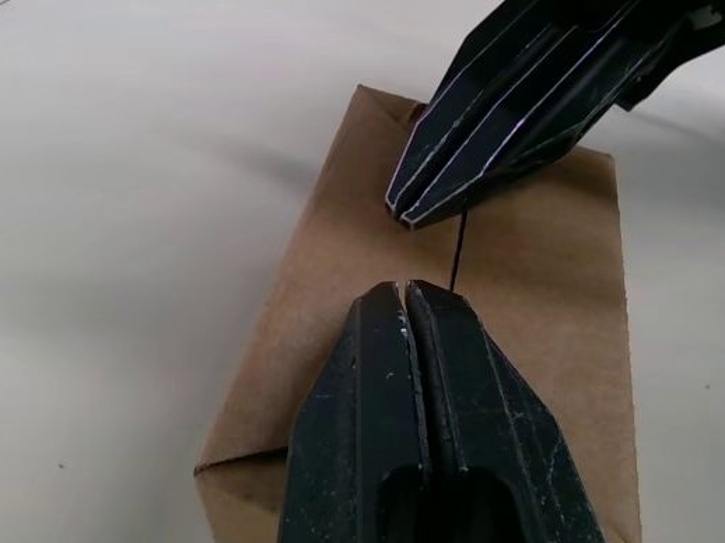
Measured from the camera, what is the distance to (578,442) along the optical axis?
0.306ft

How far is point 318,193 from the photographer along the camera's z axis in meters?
0.117

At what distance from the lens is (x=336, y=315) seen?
0.101 metres

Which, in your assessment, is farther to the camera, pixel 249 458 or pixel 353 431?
pixel 249 458

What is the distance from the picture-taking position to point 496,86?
11.1 centimetres

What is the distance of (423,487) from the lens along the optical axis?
59 mm

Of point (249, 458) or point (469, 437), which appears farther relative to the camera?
point (249, 458)

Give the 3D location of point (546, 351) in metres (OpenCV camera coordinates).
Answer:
(0.034, 0.015, 0.104)

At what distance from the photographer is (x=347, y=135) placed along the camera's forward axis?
12.6 centimetres

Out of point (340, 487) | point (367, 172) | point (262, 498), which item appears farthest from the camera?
point (367, 172)

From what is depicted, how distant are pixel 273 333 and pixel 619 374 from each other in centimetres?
6.3

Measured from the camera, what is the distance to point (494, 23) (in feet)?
0.381

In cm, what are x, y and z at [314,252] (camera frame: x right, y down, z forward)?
(-0.9, -0.4, 10.8)

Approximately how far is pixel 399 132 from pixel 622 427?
75mm

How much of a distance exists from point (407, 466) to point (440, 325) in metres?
0.022

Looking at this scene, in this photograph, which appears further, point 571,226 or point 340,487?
point 571,226

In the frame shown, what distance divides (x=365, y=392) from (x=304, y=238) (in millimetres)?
51

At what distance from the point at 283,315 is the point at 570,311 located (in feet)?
0.185

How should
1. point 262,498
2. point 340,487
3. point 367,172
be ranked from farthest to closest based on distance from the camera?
point 367,172, point 262,498, point 340,487

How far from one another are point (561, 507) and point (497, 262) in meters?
0.063

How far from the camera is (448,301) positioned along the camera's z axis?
8.3 cm

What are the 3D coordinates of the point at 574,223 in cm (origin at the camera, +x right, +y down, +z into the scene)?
(4.6, -1.1, 12.1)

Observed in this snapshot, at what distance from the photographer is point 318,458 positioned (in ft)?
0.201
